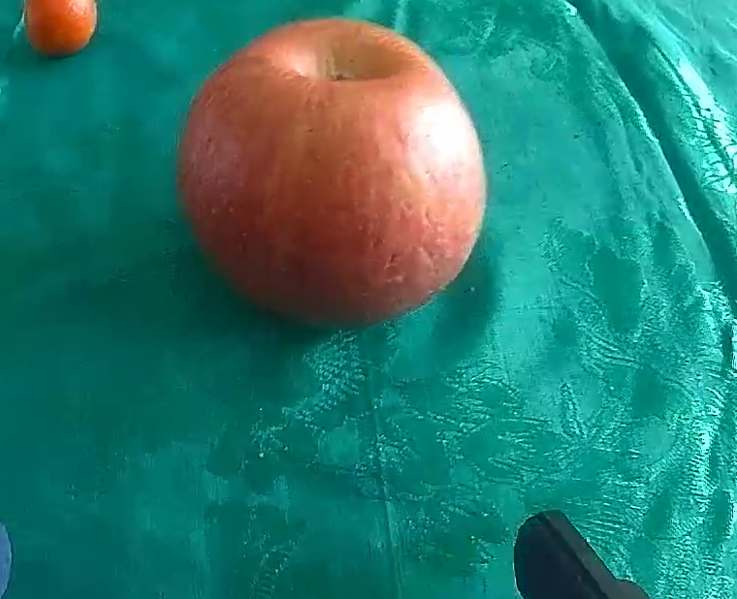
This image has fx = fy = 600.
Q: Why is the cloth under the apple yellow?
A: It's green, not yellow.
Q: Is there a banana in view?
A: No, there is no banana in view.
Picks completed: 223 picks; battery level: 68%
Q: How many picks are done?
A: 223 picks have been completed.
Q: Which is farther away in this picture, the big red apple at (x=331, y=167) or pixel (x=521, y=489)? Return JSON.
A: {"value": "pixel (x=521, y=489)"}
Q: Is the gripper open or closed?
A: The gripper looks open, with its tips far apart.
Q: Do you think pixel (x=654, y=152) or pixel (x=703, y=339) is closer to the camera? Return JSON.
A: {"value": "pixel (x=703, y=339)"}
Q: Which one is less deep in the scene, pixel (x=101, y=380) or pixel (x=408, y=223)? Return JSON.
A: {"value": "pixel (x=408, y=223)"}
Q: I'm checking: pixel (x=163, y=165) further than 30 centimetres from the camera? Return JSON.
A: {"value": false}
